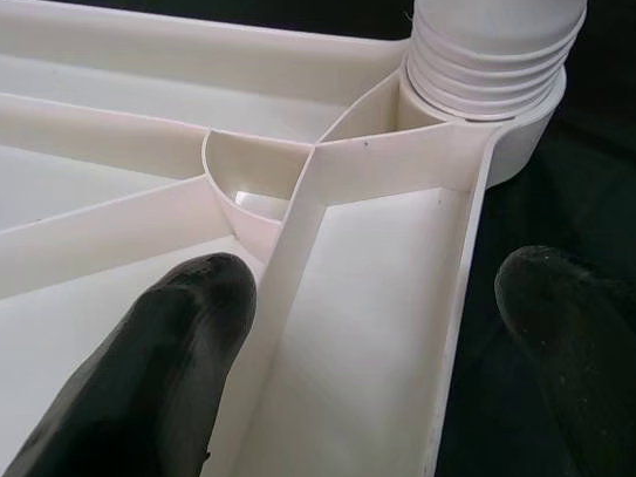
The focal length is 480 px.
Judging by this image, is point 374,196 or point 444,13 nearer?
point 444,13

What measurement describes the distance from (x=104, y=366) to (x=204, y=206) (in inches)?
4.30

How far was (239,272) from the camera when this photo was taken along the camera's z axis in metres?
0.098

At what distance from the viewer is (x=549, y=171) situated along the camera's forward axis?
0.177 meters

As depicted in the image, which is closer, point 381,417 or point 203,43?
point 381,417

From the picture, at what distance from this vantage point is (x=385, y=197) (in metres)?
0.175

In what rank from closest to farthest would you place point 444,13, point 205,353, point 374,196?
point 205,353 → point 444,13 → point 374,196

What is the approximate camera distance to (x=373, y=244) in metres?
0.168

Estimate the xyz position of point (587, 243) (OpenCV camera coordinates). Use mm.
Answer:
(93, 2, 160)

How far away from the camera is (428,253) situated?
0.163m

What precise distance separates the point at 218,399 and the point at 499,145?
0.117 m

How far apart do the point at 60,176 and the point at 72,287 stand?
50 mm

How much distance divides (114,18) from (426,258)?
0.157 metres

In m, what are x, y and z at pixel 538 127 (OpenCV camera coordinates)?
(0.073, -0.037, 0.155)

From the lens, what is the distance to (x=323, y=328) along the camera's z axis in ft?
0.508

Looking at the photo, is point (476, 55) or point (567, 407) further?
point (476, 55)

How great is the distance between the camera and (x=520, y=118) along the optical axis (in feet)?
0.488

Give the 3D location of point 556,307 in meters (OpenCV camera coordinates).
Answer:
(0.041, 0.012, 0.080)

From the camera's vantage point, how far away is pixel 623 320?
0.213 feet

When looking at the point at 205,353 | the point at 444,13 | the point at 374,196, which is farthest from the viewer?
the point at 374,196

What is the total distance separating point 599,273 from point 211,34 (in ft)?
0.548

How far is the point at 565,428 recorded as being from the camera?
77 millimetres

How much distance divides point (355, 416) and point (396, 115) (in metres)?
0.106
